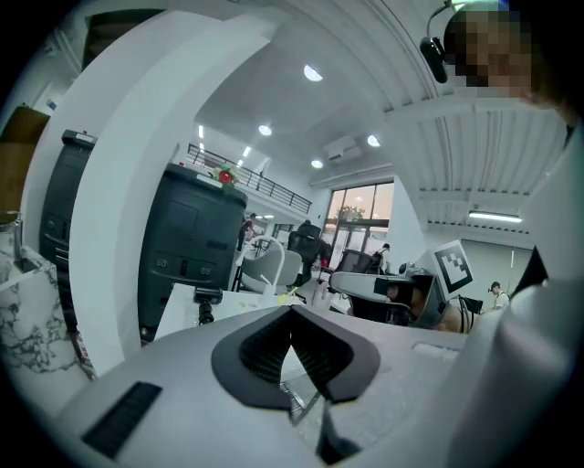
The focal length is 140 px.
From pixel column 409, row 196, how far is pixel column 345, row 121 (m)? Straight line: 3.08 metres.
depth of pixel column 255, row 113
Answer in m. 3.71 metres or so.
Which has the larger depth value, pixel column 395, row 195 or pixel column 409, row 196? That's pixel column 395, row 195.
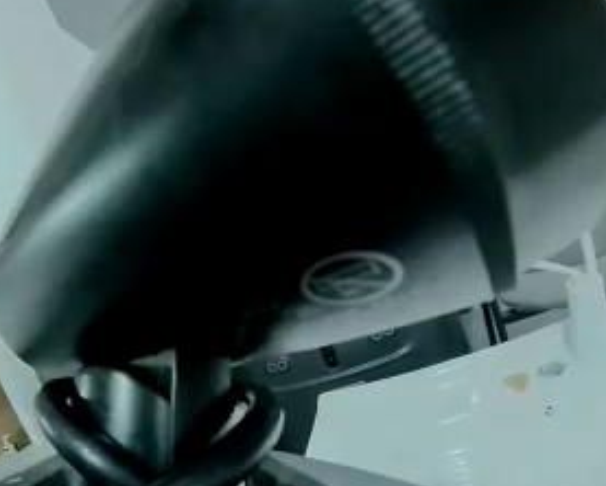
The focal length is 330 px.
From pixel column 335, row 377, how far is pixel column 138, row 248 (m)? Straight line: 0.74 metres.
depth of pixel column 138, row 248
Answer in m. 0.06 metres or so.
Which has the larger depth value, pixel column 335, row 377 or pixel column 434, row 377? That's pixel column 335, row 377.
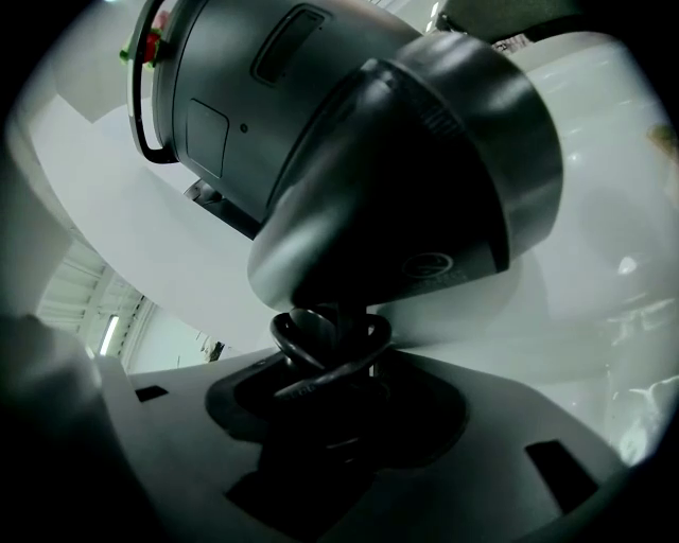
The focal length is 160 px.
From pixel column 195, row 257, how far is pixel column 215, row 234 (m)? Straight line: 0.07 metres.
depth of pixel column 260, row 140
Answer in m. 0.22 metres or so.
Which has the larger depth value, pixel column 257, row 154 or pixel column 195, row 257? That's pixel column 195, row 257.
